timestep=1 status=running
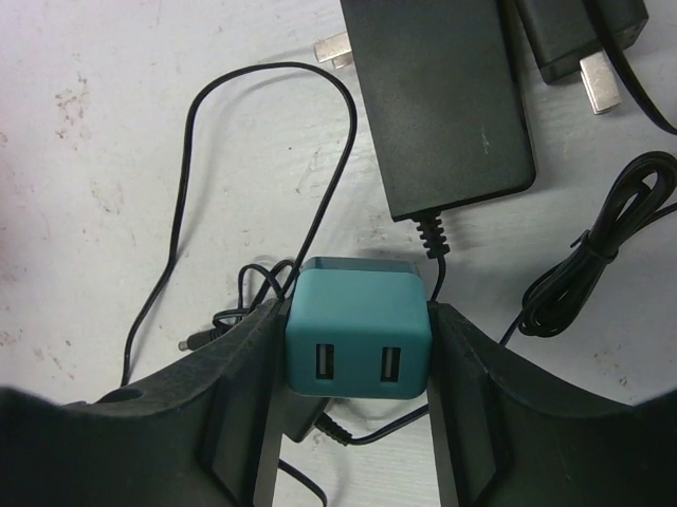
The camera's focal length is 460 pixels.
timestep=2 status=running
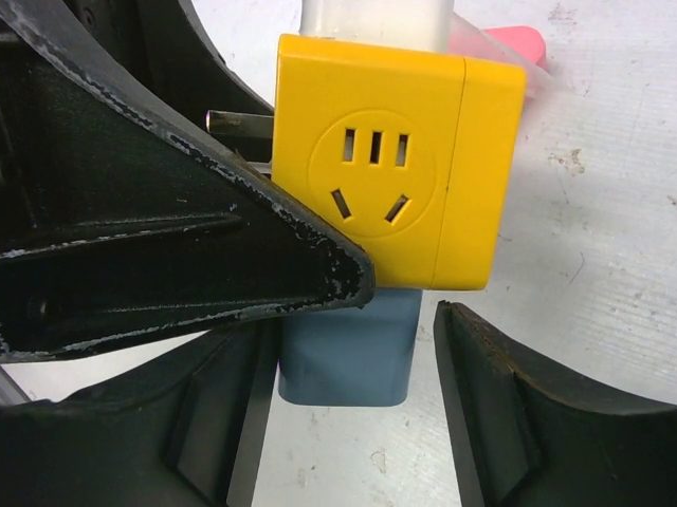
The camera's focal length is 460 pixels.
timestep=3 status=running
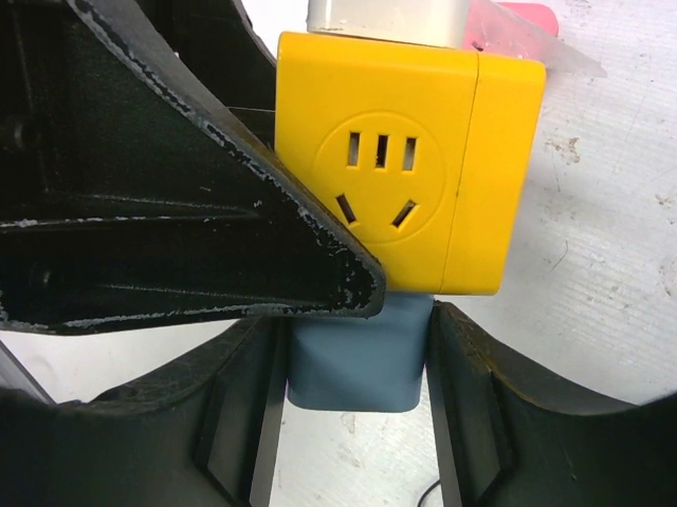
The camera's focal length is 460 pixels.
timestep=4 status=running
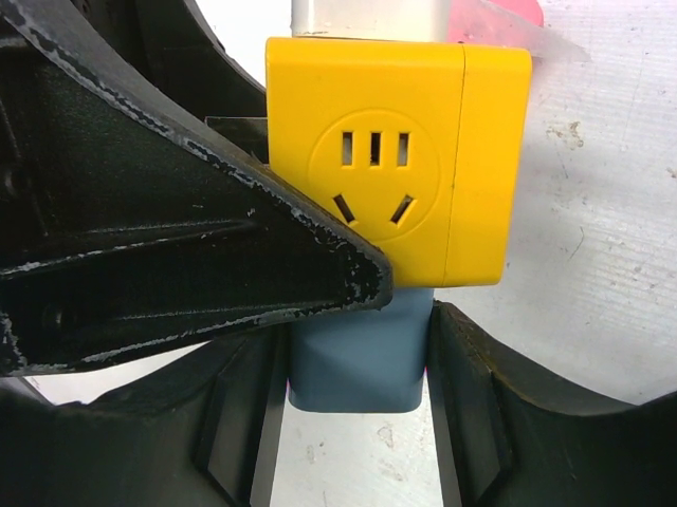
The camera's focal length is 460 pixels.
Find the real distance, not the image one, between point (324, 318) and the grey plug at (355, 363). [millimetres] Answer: 17 mm.
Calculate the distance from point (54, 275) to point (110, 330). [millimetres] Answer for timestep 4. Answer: 16 mm.
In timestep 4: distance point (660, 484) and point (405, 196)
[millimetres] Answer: 78 mm.
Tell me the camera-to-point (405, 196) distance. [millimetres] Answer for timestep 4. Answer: 106 mm.
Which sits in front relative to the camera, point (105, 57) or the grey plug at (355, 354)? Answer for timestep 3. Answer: Point (105, 57).
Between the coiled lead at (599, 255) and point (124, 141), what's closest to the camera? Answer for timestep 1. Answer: The coiled lead at (599, 255).
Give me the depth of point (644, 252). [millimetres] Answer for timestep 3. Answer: 226 mm.
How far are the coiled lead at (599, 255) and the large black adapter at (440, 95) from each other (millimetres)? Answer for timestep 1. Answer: 64 mm.
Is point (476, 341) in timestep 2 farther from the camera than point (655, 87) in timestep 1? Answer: No.
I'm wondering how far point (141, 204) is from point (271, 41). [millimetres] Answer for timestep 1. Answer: 105 mm.
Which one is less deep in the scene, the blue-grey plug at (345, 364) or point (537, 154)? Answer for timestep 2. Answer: The blue-grey plug at (345, 364).
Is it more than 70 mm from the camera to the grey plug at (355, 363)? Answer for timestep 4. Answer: Yes.
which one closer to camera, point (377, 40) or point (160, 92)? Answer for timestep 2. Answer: Point (377, 40).
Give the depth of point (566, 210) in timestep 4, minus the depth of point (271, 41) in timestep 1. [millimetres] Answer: 62 mm.
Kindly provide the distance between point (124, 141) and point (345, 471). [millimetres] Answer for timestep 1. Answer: 190 mm.
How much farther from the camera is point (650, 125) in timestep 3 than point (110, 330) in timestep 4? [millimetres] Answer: 131 mm.
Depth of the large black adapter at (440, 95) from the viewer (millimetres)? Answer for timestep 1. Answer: 128 mm.
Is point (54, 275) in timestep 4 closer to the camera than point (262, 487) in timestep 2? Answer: Yes.
